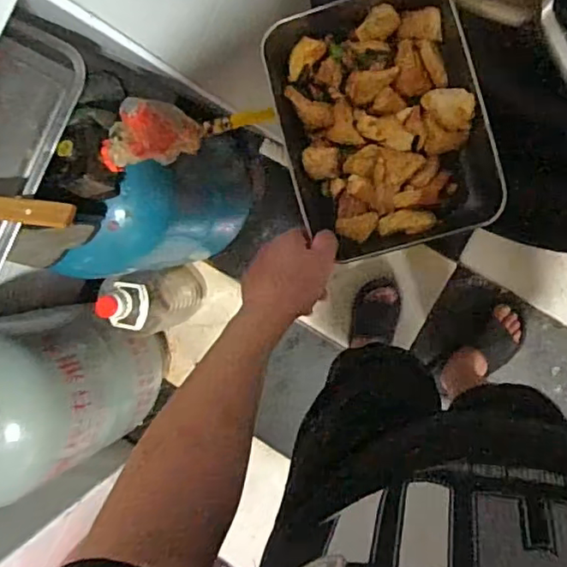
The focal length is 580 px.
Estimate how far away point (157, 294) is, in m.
1.183
